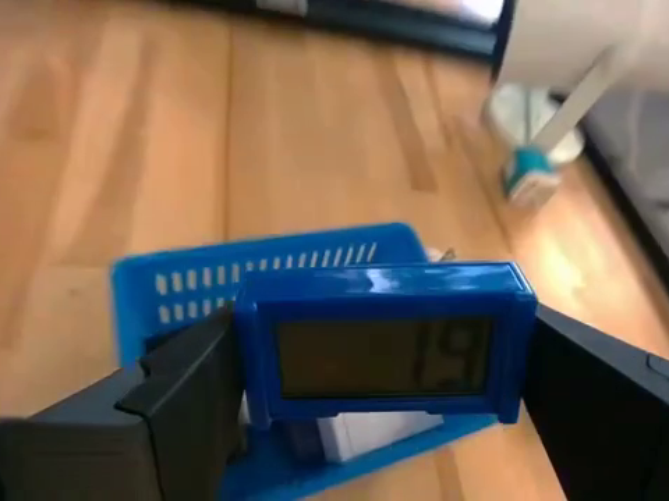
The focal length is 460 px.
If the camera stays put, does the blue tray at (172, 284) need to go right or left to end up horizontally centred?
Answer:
right
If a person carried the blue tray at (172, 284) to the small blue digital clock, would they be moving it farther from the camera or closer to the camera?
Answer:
closer
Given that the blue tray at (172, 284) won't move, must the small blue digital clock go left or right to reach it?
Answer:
left
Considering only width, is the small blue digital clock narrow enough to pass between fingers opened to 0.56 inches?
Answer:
nope
